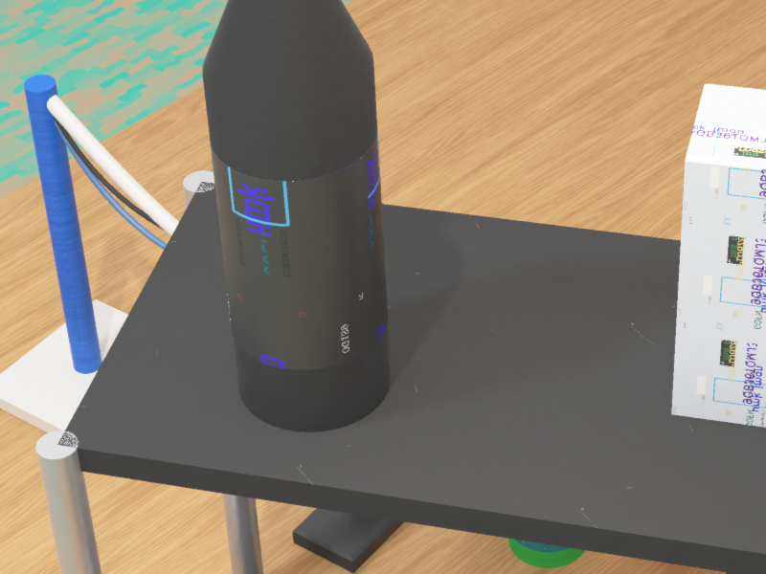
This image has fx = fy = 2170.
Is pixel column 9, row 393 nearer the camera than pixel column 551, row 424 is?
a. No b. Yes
a
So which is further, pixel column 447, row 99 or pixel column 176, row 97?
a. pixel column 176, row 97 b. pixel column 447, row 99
a
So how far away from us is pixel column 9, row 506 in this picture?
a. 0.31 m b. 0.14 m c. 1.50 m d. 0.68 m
c
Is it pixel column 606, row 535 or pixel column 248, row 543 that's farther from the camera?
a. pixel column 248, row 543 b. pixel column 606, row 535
a
